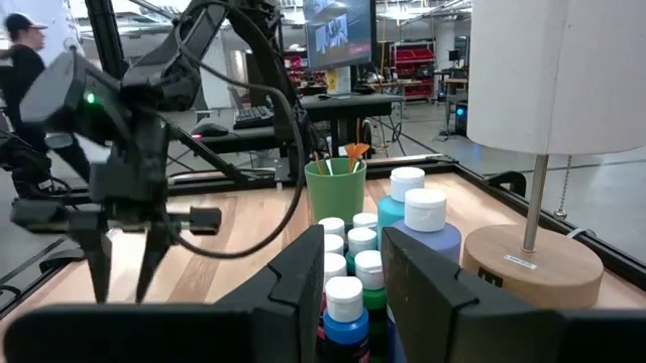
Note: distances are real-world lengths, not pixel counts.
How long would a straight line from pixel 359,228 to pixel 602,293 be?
0.296 metres
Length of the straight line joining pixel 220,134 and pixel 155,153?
0.777 metres
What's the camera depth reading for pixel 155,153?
0.347 metres
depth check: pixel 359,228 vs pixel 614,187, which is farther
pixel 614,187
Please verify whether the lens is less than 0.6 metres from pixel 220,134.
no
